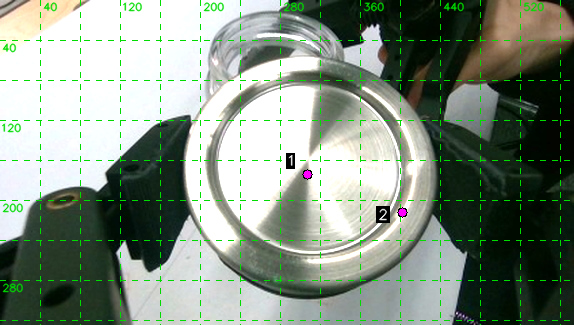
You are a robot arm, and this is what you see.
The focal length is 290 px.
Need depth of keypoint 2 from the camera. 8.0 cm
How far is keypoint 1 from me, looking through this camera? 8.5 cm
